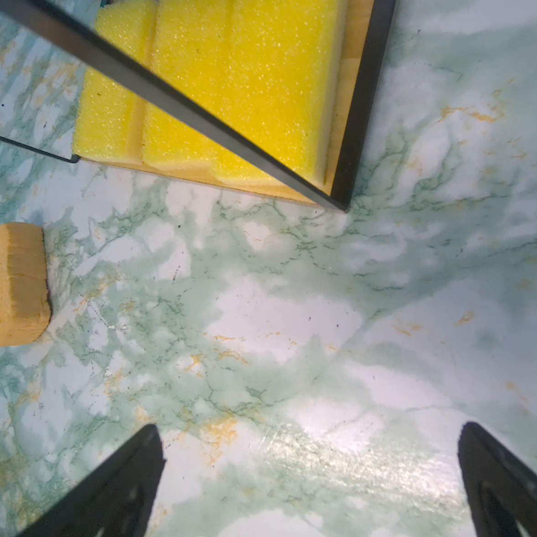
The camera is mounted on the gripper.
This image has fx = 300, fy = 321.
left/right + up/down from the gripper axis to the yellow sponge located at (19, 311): Left 27.8 cm; down 8.2 cm
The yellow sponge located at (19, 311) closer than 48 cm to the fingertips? Yes
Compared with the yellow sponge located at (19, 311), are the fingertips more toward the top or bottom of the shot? Bottom
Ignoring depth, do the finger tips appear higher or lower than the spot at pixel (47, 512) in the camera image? Higher
